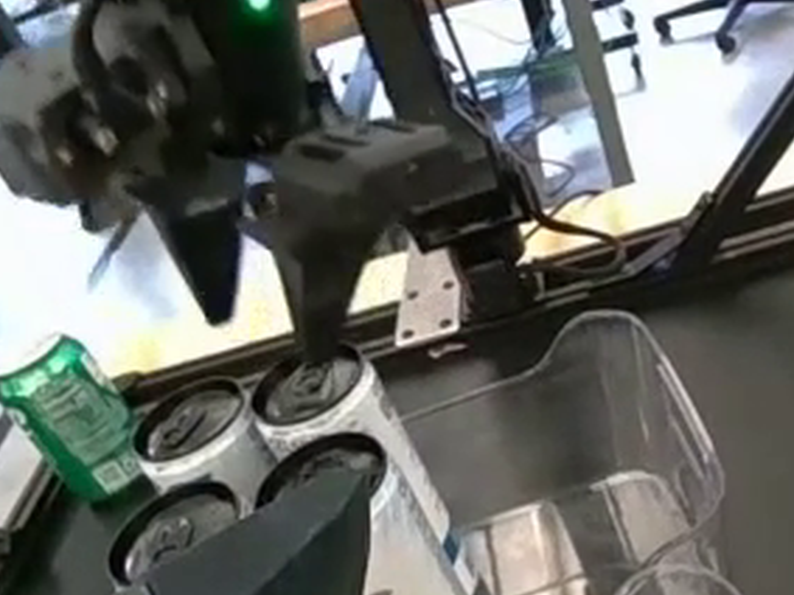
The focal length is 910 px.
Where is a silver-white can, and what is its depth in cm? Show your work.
Position in the image: (197, 439)
Endpoints: (149, 477), (253, 427)
Size in pixels = √((253 − 149)² + (477 − 427)²) = 115 px
Physical size ≈ 4.9 cm
Depth = focal length × physical size / size in pixels = 910 × 4.9 / 115 = 38.8 cm
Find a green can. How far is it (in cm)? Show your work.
Position in the image: (60, 397)
Endpoints: (24, 351), (127, 488)
Size in pixels = √((127 − 24)² + (488 − 351)²) = 171 px
Physical size ≈ 12.0 cm
Depth = focal length × physical size / size in pixels = 910 × 12.0 / 171 = 63.9 cm
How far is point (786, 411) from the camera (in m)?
0.540
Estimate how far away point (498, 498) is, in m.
0.551
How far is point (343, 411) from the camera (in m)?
0.387
